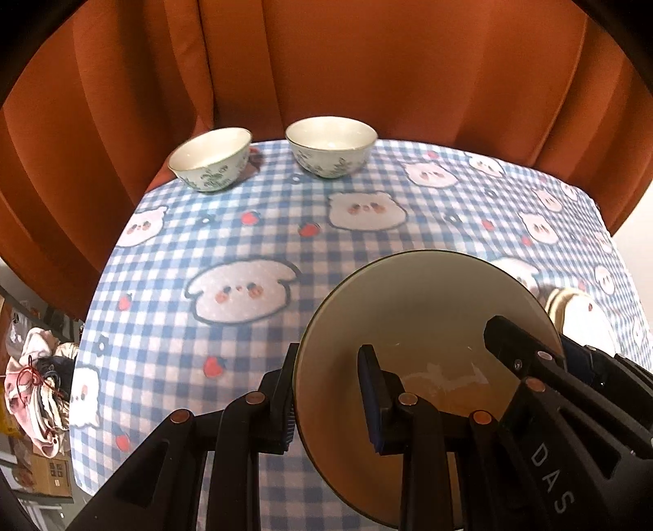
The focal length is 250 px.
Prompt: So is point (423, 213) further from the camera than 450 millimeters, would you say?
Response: No

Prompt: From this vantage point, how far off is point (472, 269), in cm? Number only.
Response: 12.0

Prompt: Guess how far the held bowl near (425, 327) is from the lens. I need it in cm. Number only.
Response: 13.9

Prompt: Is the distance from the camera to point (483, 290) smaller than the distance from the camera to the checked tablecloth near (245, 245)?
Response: Yes

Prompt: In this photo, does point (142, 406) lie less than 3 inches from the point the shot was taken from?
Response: No

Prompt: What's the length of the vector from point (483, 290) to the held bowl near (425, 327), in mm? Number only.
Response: 41

